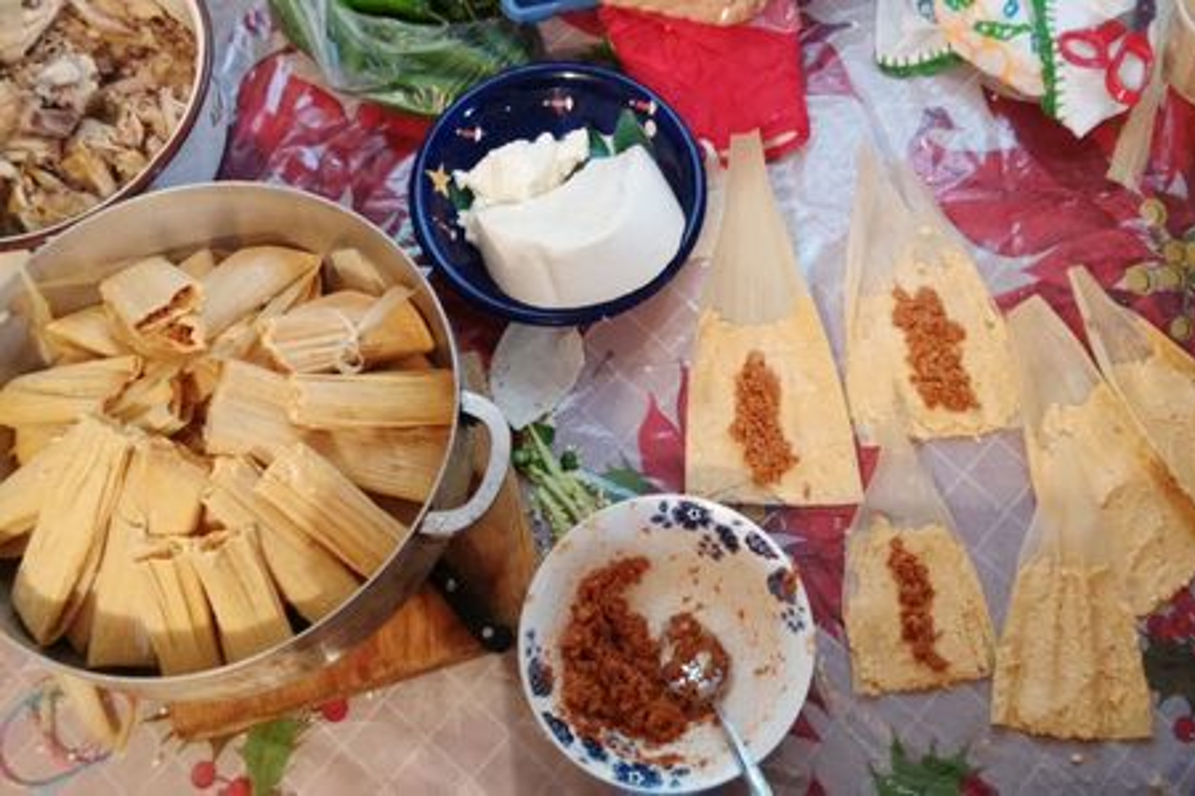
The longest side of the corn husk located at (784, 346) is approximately 19.1 cm.
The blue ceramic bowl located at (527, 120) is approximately 15.2 cm in width.
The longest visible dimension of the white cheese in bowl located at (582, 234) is 10.1 cm.
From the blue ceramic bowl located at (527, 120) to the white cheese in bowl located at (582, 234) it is 10.4 cm.
